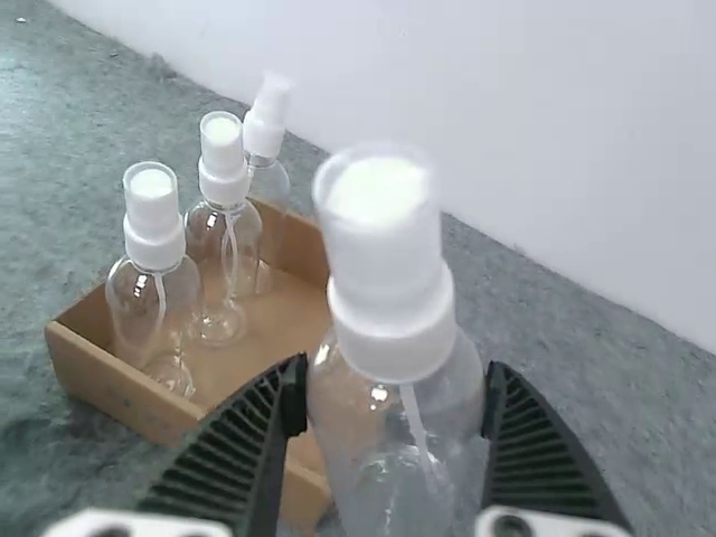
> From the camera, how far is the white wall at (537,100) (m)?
Measured from the camera, the white wall at (537,100) is 0.407 m away.
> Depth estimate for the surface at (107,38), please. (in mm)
In camera coordinates, the surface at (107,38) has a depth of 558 mm.
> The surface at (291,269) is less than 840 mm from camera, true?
yes
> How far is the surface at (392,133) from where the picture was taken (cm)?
Looking through the camera, the surface at (392,133) is about 48.0 cm away.
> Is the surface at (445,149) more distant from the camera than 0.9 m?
no
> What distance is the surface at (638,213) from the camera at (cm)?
The camera is separated from the surface at (638,213) by 42.1 cm.
